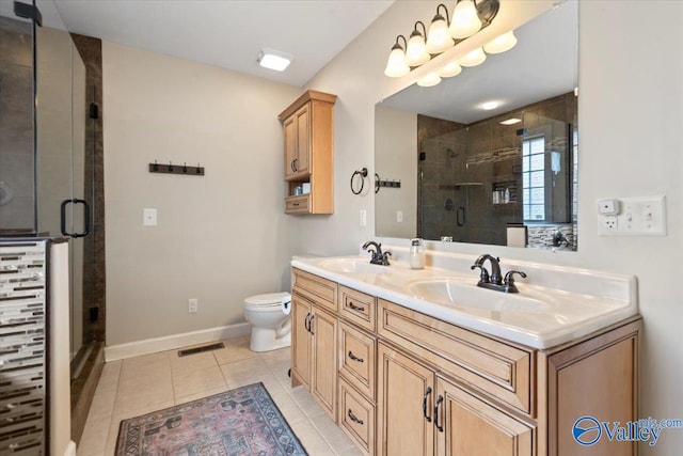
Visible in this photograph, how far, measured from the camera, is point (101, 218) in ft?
7.76

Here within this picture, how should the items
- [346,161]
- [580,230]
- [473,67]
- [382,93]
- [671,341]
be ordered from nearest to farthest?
[671,341], [580,230], [473,67], [382,93], [346,161]

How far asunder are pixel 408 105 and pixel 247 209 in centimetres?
177

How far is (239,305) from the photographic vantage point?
115 inches

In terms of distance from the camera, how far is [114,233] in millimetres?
2412

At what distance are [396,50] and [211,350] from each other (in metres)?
2.61

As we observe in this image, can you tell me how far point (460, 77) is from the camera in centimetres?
157

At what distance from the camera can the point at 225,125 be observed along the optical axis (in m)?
2.81

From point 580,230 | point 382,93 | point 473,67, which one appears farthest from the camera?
point 382,93

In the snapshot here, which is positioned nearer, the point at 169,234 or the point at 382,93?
the point at 382,93

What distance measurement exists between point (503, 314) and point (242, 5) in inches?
91.0

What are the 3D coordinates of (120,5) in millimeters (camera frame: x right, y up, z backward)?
(-1443, 1446, -2004)

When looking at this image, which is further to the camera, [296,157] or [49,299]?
[296,157]

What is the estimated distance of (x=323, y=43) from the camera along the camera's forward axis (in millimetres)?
2422

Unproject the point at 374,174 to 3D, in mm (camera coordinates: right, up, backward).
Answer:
(227, 372, -2143)

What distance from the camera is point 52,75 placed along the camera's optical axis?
182cm

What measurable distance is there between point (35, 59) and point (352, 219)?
82.6 inches

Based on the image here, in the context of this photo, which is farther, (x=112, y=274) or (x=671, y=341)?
(x=112, y=274)

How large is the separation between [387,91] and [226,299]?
2.24 m

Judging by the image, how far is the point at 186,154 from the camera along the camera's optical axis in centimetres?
265

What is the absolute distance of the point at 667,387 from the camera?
933mm

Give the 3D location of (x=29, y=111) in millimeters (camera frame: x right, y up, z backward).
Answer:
(-1698, 633, -1673)

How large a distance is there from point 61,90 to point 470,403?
2671mm
